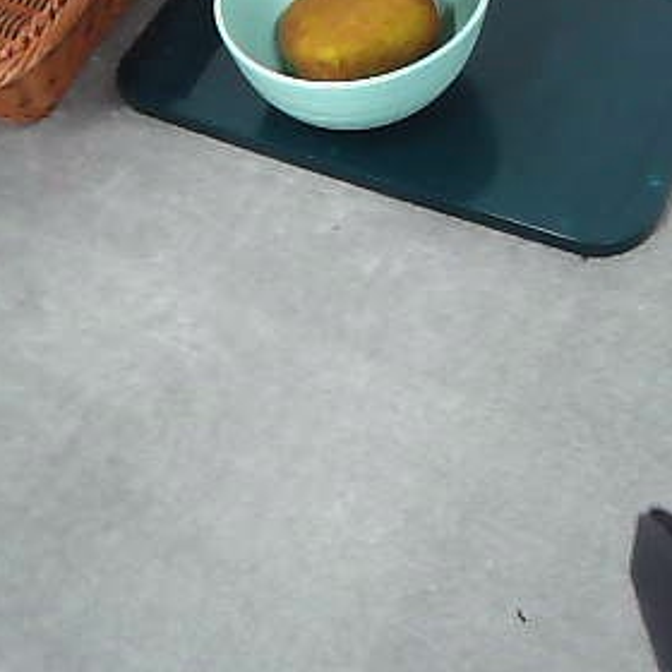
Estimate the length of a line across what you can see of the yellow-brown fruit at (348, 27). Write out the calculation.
Actual size ≈ 6.8 cm
Opposite edges: (282, 50), (432, 0)
Size in pixels = √((432 - 282)² + (50 - 0)²) = 158 px
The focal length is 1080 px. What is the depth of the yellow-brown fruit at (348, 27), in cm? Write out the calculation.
Distance = focal length · actual size / size in pixels = 1080 · 6.8 / 158 = 46.5 cm
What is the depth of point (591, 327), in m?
0.420
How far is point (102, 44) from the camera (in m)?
0.563
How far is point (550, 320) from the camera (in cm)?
42.5
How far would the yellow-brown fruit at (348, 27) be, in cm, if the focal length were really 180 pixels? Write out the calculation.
Distance = focal length · actual size / size in pixels = 180 · 6.8 / 158 = 7.7 cm
